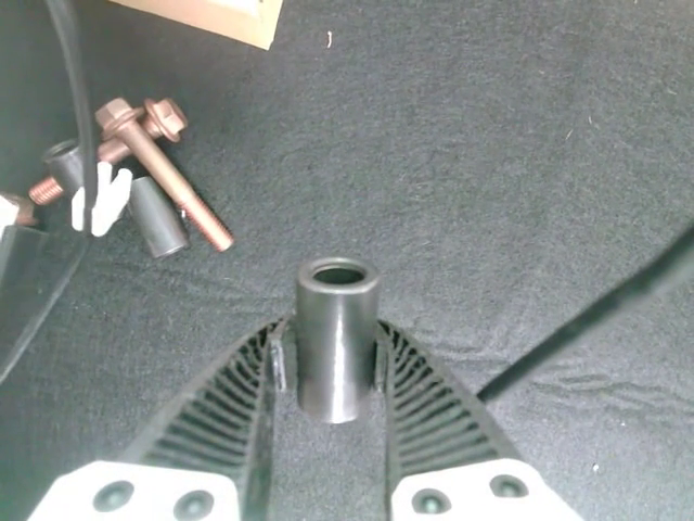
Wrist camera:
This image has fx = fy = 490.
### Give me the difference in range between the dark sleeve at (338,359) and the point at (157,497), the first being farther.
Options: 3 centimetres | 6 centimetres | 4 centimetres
4 centimetres

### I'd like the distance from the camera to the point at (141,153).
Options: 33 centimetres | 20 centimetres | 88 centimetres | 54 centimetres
20 centimetres

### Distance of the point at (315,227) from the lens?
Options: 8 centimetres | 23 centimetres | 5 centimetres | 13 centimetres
23 centimetres

